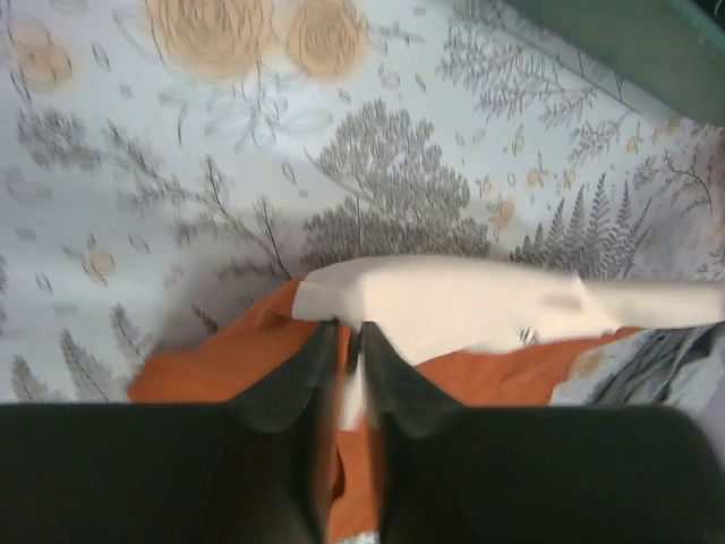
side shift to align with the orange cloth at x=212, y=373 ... 5.6 centimetres to the left
